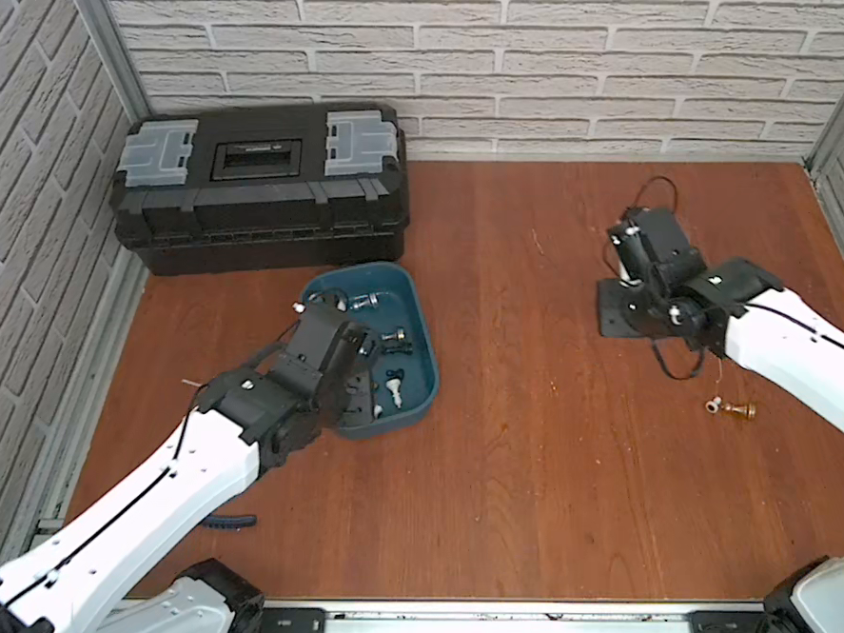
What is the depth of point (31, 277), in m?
0.897
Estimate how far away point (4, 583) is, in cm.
42.0
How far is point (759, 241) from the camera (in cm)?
111.9
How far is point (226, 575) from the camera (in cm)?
68.5
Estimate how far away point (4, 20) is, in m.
0.835
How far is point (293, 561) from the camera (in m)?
0.819
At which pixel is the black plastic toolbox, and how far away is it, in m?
(249, 187), 0.948 m
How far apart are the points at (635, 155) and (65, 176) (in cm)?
92.9
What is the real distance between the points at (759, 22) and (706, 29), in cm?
7.9
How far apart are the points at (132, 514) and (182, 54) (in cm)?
82.4
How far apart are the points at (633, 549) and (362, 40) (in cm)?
81.4
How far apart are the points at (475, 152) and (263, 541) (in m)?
0.722
